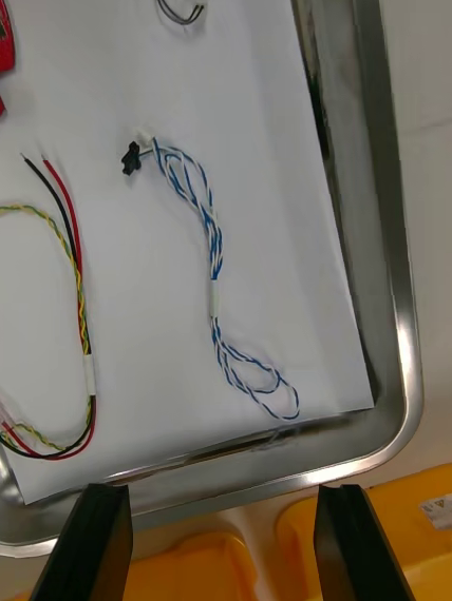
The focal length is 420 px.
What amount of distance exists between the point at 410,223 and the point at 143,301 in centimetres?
14.6

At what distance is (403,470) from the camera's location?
274mm

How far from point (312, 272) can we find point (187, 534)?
0.627 feet

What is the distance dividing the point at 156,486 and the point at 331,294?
0.146m

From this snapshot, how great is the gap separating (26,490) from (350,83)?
10.89 inches

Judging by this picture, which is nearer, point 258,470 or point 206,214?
point 206,214

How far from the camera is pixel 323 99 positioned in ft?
0.623

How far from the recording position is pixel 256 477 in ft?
0.759

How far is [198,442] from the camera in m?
0.247

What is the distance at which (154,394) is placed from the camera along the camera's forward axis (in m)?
0.235

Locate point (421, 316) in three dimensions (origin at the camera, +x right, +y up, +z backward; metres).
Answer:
(0.112, -0.009, -0.238)

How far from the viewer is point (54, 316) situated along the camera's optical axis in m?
0.215

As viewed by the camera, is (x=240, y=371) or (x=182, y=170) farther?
(x=240, y=371)

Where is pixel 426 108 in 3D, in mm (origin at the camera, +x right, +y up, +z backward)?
(97, 94, -200)

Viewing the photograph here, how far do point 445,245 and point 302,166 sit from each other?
0.301 feet

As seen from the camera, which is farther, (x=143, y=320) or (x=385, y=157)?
(x=143, y=320)

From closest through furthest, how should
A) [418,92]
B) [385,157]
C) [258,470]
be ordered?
1. [385,157]
2. [418,92]
3. [258,470]

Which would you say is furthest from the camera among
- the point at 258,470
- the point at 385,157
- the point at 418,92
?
the point at 258,470

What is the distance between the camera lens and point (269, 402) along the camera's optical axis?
9.52 inches

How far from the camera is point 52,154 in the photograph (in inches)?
7.47

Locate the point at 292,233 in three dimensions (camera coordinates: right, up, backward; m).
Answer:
(0.033, 0.034, -0.211)

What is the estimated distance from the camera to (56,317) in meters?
0.215

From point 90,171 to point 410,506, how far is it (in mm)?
263
